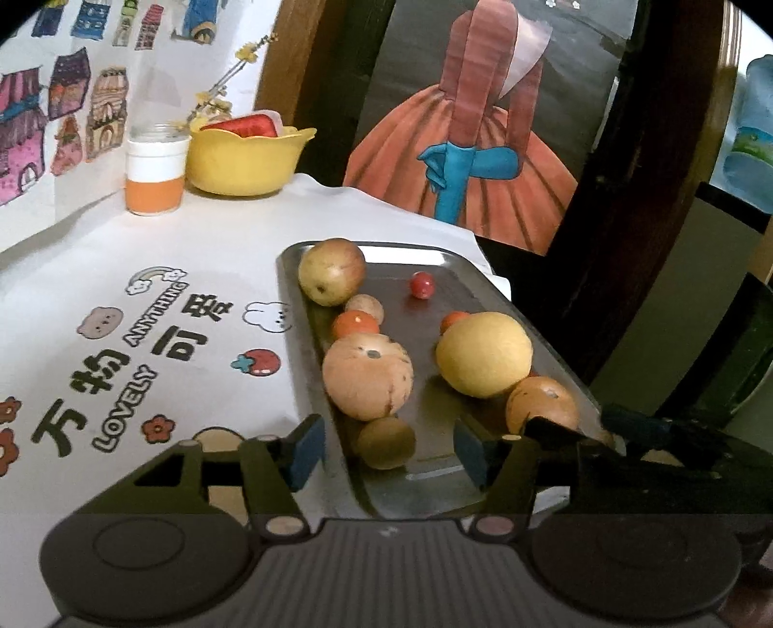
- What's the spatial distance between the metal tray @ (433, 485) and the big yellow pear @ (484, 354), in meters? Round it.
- 0.08 m
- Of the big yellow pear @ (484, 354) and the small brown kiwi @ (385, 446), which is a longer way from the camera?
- the big yellow pear
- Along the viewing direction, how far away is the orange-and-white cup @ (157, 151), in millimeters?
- 300 mm
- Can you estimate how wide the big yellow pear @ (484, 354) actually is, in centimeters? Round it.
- 6 cm
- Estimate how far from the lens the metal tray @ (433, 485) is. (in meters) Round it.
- 0.18 m
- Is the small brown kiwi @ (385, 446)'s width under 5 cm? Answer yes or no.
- yes
